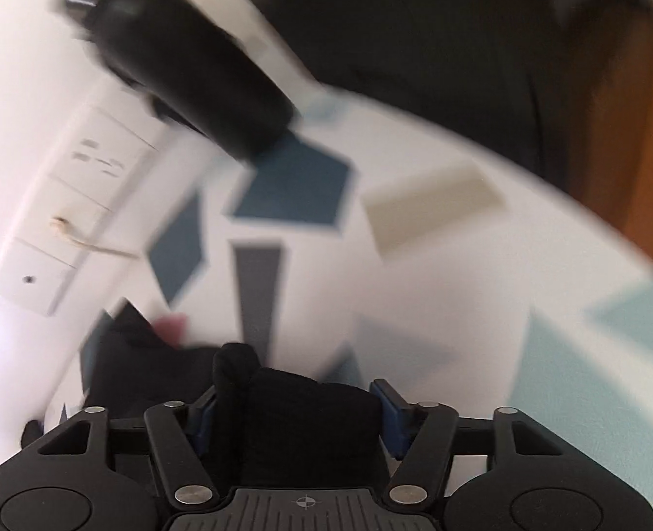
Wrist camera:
How far is the point at 22,404 from me, looking through this camera? (in mm)

405 mm

How far is it from the point at 406,256 over to the point at 74,170? (in mm)

359 mm

Looking at this photo, what's the depth of the point at 40,226? (in mm)

325 mm

Find which of the point at 17,291 and the point at 489,284 lies farther from the camera.

The point at 17,291

